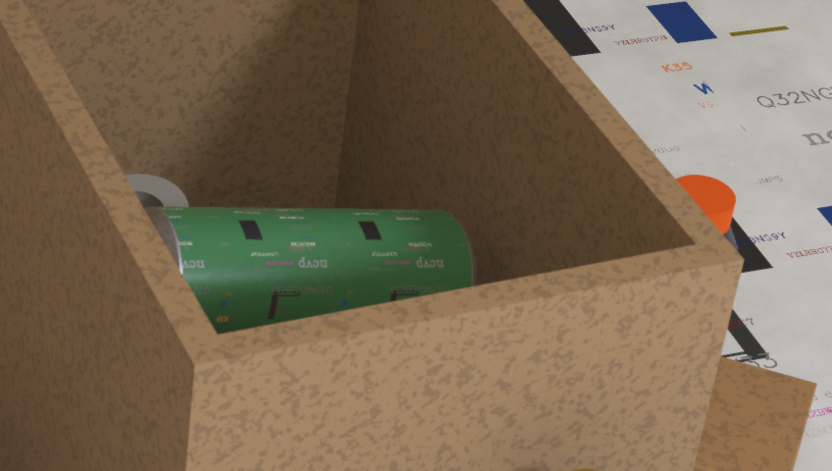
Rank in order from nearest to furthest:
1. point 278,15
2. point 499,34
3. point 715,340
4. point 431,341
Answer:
1. point 431,341
2. point 715,340
3. point 499,34
4. point 278,15

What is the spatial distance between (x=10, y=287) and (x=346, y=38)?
21.2 cm

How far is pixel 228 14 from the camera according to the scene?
107.5cm

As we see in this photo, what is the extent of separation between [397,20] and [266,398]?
30.0 cm

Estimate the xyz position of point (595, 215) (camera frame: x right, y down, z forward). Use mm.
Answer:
(66, -7, 931)

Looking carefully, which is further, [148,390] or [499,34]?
[499,34]

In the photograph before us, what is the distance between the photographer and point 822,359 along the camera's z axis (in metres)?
1.18

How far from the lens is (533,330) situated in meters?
0.84

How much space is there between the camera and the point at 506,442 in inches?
34.12

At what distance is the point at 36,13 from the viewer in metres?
1.03

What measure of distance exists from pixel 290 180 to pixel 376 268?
0.618ft

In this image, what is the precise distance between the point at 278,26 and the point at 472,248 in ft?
0.52

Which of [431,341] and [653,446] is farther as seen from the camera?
[653,446]

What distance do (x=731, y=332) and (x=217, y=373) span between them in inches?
17.87

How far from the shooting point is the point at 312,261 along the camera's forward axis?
0.95 meters

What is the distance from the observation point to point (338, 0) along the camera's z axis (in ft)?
3.59

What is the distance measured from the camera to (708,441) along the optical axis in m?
1.08

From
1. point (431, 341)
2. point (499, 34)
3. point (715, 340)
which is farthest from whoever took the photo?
point (499, 34)

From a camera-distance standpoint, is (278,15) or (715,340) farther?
(278,15)

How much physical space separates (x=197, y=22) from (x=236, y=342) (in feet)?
1.00

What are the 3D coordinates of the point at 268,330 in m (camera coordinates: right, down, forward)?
(-0.047, 0.030, 0.801)

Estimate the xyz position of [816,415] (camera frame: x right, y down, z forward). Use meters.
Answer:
(0.183, 0.082, 1.148)

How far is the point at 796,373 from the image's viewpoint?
1.17m
